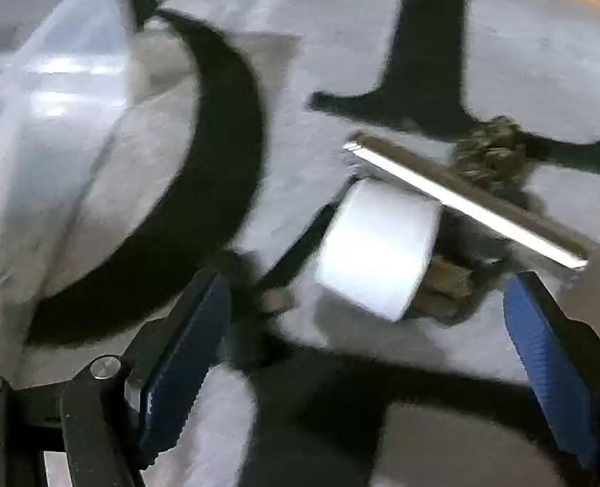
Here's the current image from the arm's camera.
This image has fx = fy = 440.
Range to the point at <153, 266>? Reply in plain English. The depth is 16.4 centimeters.
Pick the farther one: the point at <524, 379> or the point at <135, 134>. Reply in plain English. I think the point at <135, 134>.
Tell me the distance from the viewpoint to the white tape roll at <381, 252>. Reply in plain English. About 12.8 centimeters.
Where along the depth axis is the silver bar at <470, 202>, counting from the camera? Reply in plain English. Estimated at 14.3 centimeters.
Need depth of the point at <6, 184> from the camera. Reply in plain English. It's about 15.6 centimeters away.
